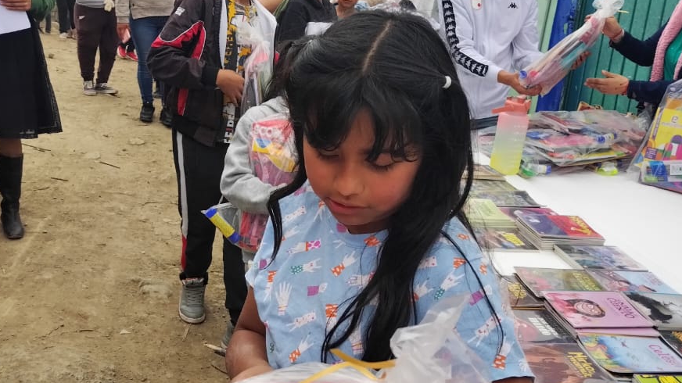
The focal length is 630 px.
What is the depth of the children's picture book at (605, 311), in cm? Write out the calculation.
Opposite edges: (545, 297), (653, 327)
Real size ≈ 27.5 cm
Size in the image = √((653 − 545)² + (327 − 297)²) = 112 px
Distance from the camera = focal length × real size ÷ size in the image = 630 × 27.5 ÷ 112 = 154.7 cm
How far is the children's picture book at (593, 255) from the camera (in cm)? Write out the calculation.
Opposite edges: (554, 246), (644, 268)
Real size ≈ 27.6 cm
Size in the image = √((644 − 554)² + (268 − 246)²) = 93 px
Distance from the camera = focal length × real size ÷ size in the image = 630 × 27.6 ÷ 93 = 187.0 cm
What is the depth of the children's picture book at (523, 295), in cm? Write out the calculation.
Opposite edges: (502, 277), (535, 309)
Real size ≈ 11.7 cm
Size in the image = √((535 − 502)² + (309 − 277)²) = 46 px
Distance from the camera = focal length × real size ÷ size in the image = 630 × 11.7 ÷ 46 = 160.2 cm
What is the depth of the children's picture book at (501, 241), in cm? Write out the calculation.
Opposite edges: (479, 242), (532, 243)
Real size ≈ 16.0 cm
Size in the image = √((532 − 479)² + (243 − 242)²) = 53 px
Distance from the camera = focal length × real size ÷ size in the image = 630 × 16.0 ÷ 53 = 190.2 cm
